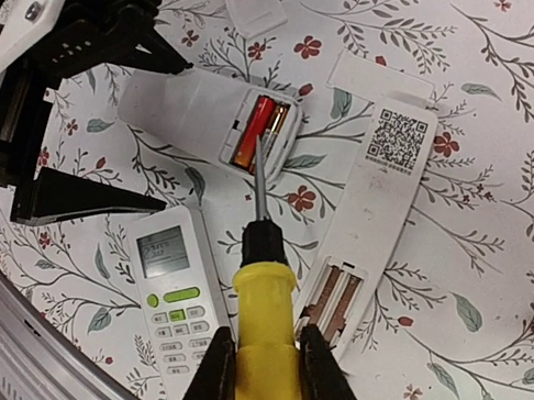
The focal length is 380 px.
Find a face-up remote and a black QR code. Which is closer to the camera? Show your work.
Face-up remote: pixel (181, 298), depth ~ 21.3 cm
Black QR code: pixel (399, 134), depth ~ 18.3 cm
Compare the depths: 18.3 < 21.3
Closer: black QR code
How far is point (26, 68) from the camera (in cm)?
15.0
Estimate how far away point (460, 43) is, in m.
0.20
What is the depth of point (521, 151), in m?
0.17
